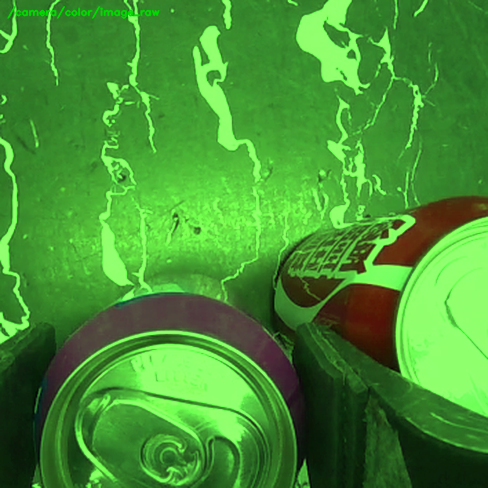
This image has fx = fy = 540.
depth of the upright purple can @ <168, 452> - 11 cm
